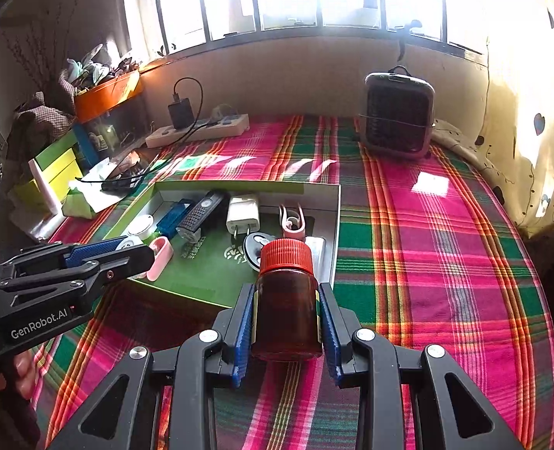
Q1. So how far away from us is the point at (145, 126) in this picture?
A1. 63.2 cm from the camera.

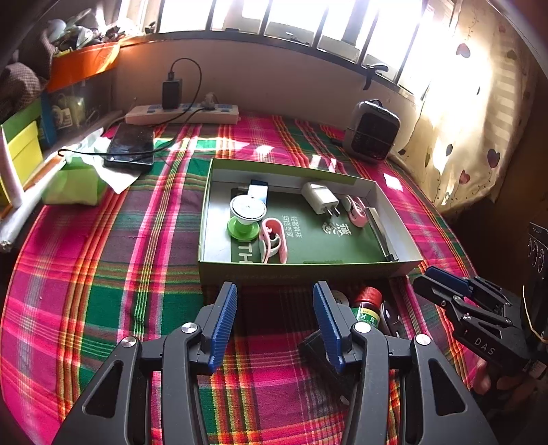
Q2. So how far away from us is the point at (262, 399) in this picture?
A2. 11.8 cm from the camera.

